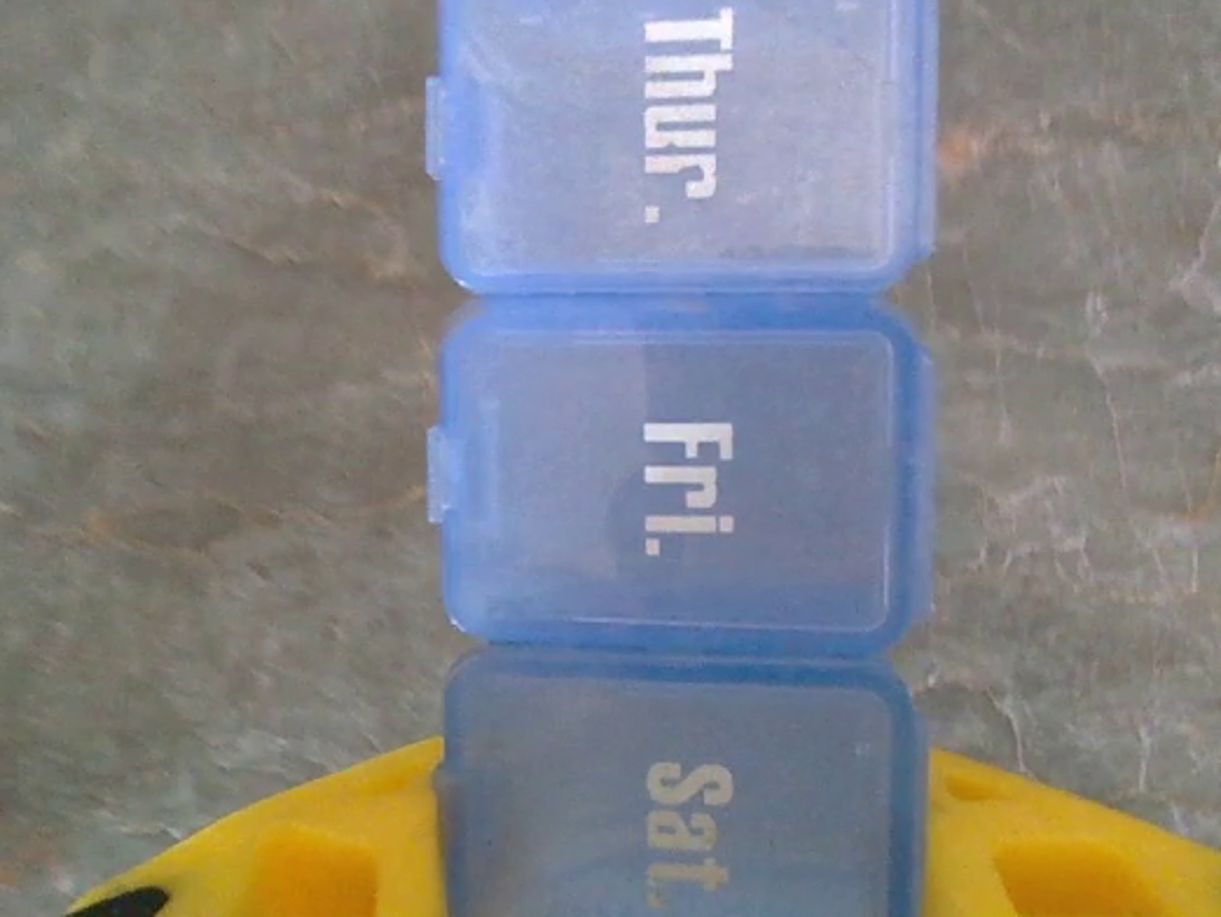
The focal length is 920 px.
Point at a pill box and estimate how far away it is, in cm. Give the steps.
Location: (670, 822)
Edge pixels: (443, 813), (920, 834)
Apparent span = sqrt((920 - 443)**2 + (834 - 813)**2) = 477 px
Actual span ~ 3.8 cm
Distance from the camera = focal length * actual span / apparent span = 920 * 3.8 / 477 = 7.3 cm
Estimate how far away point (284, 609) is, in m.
0.252
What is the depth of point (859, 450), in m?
0.071
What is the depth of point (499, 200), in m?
0.074
